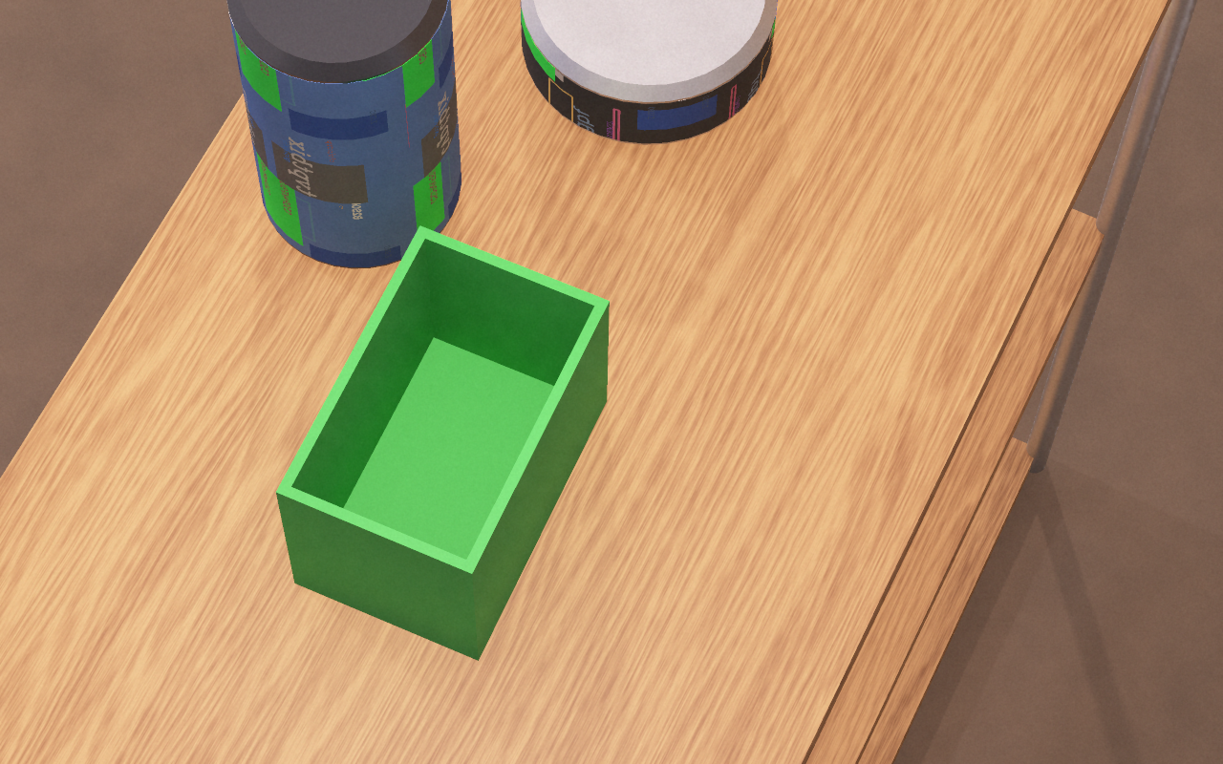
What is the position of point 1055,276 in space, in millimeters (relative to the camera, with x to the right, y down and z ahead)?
(180, -43, 1258)

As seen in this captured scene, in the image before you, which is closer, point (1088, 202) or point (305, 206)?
point (305, 206)

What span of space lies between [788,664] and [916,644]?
475mm

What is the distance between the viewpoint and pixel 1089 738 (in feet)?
4.641

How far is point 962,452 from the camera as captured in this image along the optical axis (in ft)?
4.010

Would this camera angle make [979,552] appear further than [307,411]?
Yes

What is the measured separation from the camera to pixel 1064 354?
136.5 centimetres

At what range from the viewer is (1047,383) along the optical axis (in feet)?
4.586

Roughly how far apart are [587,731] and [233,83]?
70.0cm

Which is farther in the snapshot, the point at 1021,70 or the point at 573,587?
the point at 1021,70

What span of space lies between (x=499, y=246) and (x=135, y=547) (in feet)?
0.509

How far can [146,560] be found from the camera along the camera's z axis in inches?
37.94

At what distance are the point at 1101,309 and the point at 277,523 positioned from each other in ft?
2.126

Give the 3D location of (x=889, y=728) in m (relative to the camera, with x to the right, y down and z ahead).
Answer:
(0.125, 0.156, 1.399)

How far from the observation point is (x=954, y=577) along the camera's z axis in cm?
143.2

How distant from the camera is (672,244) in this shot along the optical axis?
101.6 cm

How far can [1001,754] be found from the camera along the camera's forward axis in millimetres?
1411

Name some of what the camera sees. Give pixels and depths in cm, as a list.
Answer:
- bin (446, 441): 98.0 cm
